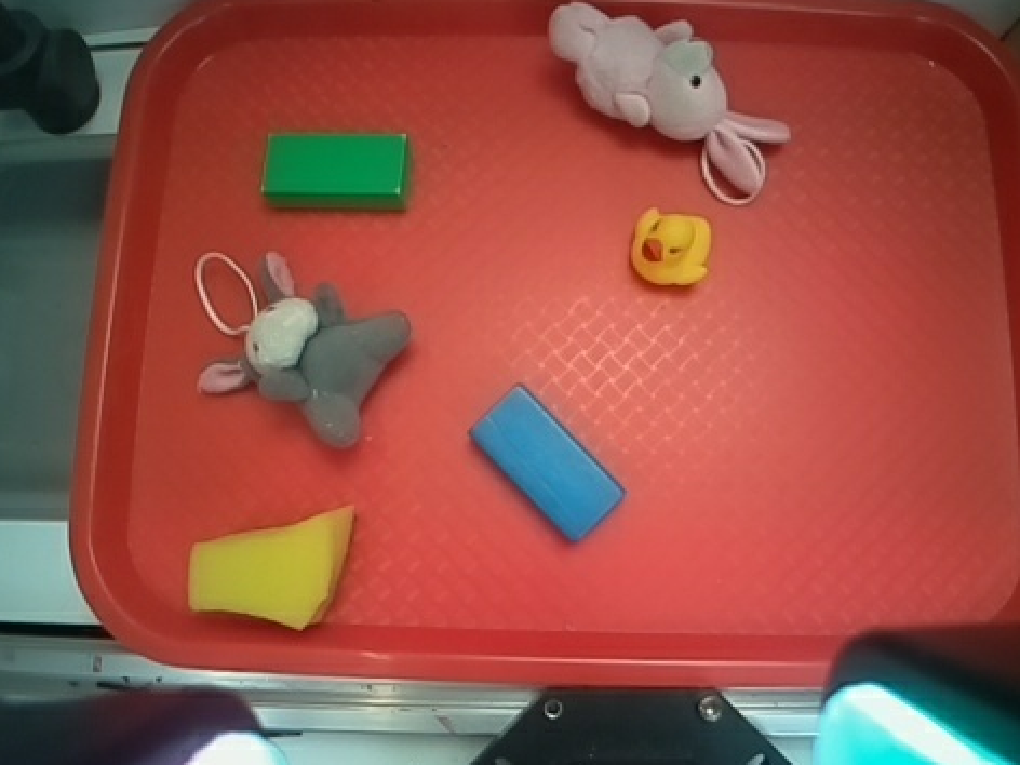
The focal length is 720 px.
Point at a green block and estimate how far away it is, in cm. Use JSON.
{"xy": [316, 169], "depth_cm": 29.5}
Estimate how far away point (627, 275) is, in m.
0.299
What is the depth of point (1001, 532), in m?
0.290
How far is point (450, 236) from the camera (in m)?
0.301
